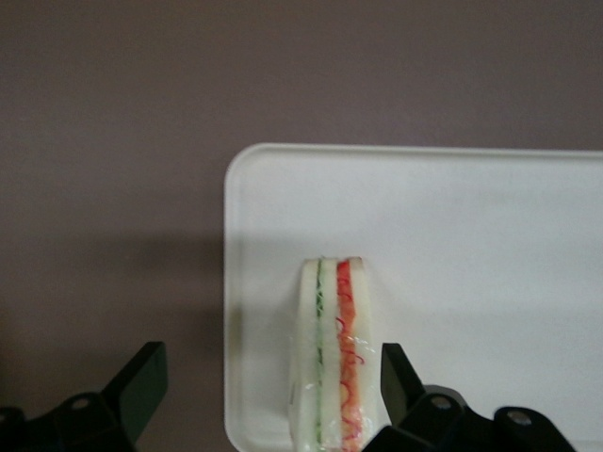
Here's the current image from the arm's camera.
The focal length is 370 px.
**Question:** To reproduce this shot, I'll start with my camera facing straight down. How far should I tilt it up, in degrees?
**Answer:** 5

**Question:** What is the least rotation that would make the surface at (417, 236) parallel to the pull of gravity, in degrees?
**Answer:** 90

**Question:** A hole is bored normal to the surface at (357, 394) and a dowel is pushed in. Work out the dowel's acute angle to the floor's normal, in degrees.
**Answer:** 36

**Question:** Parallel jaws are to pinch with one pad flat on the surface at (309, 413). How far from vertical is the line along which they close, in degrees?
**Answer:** 33

